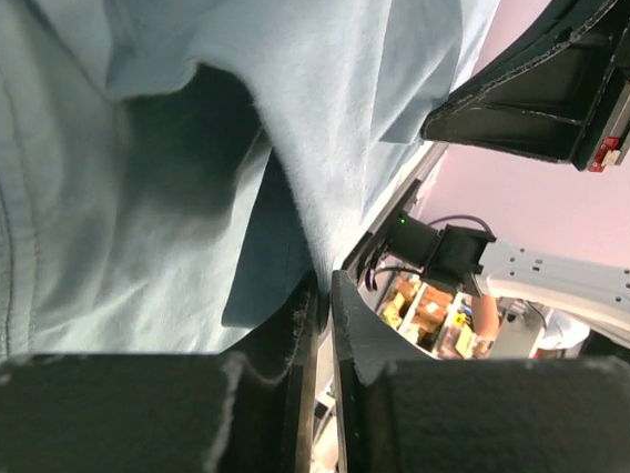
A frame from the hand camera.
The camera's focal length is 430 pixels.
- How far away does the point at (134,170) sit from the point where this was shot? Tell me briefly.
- The point at (134,170) sits about 4.8 inches away.
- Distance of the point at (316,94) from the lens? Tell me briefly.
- Approximately 4.9 inches.
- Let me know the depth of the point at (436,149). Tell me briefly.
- Roughly 28.1 inches from the viewpoint.
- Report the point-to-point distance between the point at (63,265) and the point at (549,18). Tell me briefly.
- About 8.9 inches apart.
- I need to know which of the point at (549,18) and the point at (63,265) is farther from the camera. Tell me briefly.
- The farther one is the point at (549,18).
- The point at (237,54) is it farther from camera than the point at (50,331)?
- No
